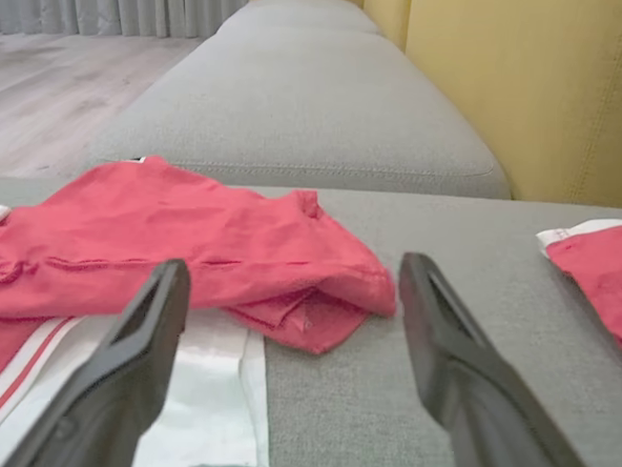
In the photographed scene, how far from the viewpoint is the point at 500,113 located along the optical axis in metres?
0.77

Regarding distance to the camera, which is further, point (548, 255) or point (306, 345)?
point (548, 255)

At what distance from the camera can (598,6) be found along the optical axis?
0.56 meters

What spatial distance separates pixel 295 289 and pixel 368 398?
66mm

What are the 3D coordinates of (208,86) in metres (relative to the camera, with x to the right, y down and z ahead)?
(-0.168, -0.239, 0.840)

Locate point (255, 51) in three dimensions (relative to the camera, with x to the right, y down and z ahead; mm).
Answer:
(-122, -402, 1140)

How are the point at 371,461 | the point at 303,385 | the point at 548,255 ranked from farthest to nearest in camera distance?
1. the point at 548,255
2. the point at 303,385
3. the point at 371,461

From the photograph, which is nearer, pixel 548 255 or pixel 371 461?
pixel 371 461

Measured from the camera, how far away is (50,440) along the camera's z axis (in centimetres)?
8.0

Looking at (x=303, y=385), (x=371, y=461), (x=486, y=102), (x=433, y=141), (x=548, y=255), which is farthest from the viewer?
(x=486, y=102)

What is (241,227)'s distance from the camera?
301 mm

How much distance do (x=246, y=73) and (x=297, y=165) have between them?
14.95 inches

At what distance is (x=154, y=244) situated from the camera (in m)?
0.28

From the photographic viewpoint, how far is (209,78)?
0.90 m

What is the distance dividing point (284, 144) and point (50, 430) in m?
0.59

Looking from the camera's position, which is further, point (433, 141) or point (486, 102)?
point (486, 102)

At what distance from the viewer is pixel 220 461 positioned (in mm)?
206

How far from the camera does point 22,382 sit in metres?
0.23

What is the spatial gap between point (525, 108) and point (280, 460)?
617 mm

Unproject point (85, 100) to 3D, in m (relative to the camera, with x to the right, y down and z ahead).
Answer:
(-0.936, -0.552, 2.106)

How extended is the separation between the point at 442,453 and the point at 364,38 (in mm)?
1360

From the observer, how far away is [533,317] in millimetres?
311

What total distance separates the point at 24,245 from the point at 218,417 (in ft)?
0.48
